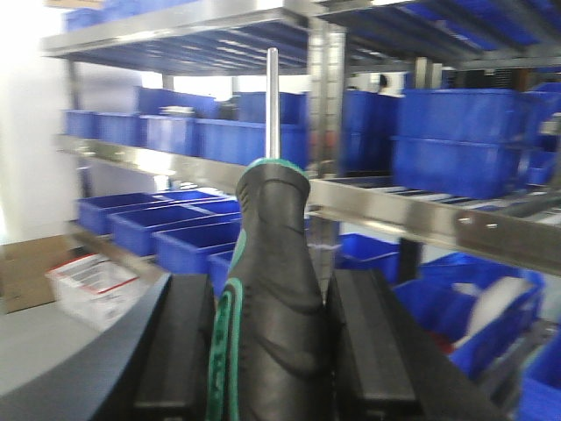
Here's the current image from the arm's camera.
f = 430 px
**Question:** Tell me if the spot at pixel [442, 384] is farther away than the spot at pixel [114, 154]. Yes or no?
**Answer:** No

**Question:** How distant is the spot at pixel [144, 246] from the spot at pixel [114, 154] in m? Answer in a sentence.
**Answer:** The direct distance between the spot at pixel [114, 154] and the spot at pixel [144, 246] works out to 0.44 metres.

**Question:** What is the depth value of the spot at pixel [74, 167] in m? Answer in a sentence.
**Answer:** The range from the camera to the spot at pixel [74, 167] is 2.63 metres.

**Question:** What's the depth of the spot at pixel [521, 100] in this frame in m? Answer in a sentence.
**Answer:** Measured from the camera, the spot at pixel [521, 100] is 1.25 metres away.

